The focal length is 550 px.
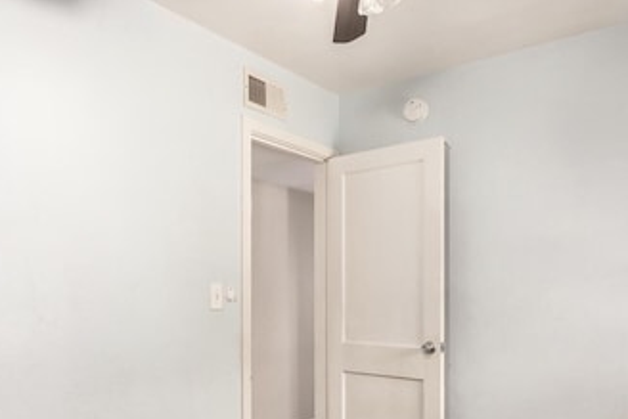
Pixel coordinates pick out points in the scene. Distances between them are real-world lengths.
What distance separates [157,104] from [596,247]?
7.05ft

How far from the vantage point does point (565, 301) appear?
8.95 ft

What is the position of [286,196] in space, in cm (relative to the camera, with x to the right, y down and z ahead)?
(-26, -10, 508)

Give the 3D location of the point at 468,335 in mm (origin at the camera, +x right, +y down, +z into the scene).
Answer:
(845, 704, 2987)

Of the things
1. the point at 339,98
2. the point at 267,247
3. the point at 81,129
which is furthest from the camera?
the point at 267,247

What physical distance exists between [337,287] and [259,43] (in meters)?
1.44

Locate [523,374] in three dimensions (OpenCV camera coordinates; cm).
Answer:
(108, 86, 278)

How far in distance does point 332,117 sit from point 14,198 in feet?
7.00

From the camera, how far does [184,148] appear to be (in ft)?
8.38

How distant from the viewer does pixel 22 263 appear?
1877mm

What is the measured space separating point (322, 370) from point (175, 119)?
1.77 metres

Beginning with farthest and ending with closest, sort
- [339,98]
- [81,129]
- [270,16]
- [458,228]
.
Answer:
[339,98], [458,228], [270,16], [81,129]

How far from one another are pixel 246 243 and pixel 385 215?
86 cm

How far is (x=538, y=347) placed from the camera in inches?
109

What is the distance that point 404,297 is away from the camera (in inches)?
120

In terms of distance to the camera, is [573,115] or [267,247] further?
[267,247]

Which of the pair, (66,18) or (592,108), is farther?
(592,108)

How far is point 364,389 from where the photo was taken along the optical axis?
3152 mm

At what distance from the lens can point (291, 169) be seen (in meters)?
4.56

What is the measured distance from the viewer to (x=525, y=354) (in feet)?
9.17

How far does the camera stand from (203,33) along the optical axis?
2747 mm

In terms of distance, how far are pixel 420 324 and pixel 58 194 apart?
1.92 meters

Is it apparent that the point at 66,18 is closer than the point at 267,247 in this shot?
Yes
